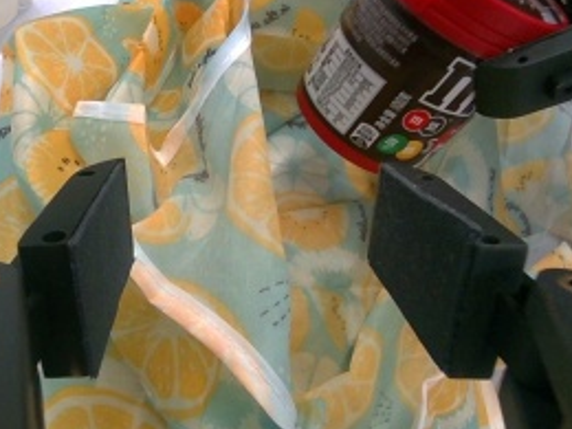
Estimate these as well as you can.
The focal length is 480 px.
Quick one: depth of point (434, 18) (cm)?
15.0 cm.
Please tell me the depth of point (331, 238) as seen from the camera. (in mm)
213 mm.
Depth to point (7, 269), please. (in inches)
2.8 in.
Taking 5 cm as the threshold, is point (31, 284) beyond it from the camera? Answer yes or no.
Yes.
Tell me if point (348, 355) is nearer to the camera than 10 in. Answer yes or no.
Yes.
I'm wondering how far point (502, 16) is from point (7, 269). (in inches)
5.8 in.
